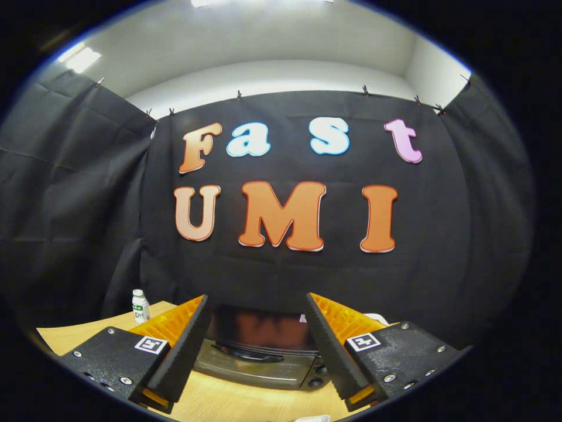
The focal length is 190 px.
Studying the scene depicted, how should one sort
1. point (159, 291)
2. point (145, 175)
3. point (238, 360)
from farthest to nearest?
1. point (145, 175)
2. point (159, 291)
3. point (238, 360)

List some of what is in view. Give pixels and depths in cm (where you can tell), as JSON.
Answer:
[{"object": "small white plastic bottle", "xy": [140, 306], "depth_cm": 37.9}, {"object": "light wooden table", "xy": [226, 398]}]

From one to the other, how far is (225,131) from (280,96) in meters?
0.378

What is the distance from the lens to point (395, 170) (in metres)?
0.687

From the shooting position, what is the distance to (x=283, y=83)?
3.491 feet

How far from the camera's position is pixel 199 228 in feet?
2.599

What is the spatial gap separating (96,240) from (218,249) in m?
0.631

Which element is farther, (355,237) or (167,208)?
(167,208)

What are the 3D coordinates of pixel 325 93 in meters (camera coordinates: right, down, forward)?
(0.260, -0.715, 0.820)

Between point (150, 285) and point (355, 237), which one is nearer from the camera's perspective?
point (355, 237)

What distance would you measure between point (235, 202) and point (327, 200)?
37.3cm

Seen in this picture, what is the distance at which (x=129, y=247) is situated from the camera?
756mm

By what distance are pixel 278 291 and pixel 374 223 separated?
1.543 feet

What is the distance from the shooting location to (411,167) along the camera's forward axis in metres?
0.676

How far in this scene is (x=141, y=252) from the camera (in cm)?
82.0

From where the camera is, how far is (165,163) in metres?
0.890

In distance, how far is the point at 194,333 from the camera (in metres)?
0.082

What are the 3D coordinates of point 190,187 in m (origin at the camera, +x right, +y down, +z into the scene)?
(-0.429, -0.135, 0.839)
